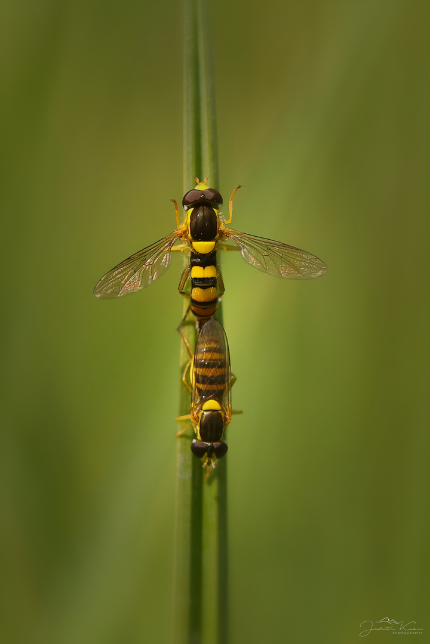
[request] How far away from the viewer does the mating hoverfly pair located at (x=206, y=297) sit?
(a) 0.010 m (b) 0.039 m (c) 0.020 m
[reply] b
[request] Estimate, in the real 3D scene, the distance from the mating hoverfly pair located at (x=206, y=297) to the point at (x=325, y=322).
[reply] 0.008 m
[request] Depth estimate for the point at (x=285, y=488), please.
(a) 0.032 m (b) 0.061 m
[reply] a
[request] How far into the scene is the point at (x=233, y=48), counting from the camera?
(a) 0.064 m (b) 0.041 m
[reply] b
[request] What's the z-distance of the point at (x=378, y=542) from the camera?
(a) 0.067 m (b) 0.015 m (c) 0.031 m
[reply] c
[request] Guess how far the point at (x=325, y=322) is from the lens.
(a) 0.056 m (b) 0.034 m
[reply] b
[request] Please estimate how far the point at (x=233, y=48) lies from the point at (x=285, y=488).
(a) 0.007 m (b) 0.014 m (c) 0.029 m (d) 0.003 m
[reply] c
